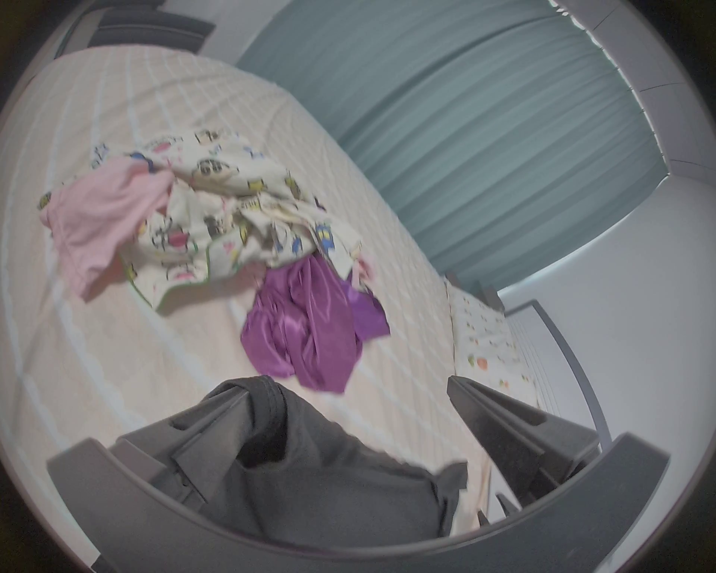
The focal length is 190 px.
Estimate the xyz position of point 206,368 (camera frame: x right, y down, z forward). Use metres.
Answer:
(-0.143, 0.077, 0.146)

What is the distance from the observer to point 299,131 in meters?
0.62

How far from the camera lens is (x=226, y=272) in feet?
0.52

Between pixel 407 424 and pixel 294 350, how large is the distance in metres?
0.27

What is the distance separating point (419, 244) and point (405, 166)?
0.56 metres

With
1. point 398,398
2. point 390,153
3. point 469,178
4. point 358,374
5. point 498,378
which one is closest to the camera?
point 358,374

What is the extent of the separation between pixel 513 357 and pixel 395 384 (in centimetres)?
66.1

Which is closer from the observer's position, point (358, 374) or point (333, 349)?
point (333, 349)

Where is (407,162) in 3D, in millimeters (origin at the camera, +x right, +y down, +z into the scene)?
(334, -825, 1128)

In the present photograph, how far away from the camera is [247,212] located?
16.4 cm

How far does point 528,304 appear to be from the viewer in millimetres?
917

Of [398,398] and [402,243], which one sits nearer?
[398,398]

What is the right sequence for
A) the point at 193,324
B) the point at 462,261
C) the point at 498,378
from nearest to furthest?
the point at 193,324 < the point at 498,378 < the point at 462,261

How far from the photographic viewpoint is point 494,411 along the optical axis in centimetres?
5.4

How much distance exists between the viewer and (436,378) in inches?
18.07

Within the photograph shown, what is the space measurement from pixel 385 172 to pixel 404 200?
231 mm

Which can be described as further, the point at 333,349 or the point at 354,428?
the point at 354,428

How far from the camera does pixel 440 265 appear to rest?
1.38 meters

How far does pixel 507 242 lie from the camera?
3.678ft

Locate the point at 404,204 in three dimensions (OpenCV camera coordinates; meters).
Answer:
(0.327, -0.574, 1.266)

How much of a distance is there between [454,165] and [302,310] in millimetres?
1343

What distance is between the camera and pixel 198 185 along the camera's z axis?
0.16 meters

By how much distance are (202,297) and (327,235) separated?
0.525ft
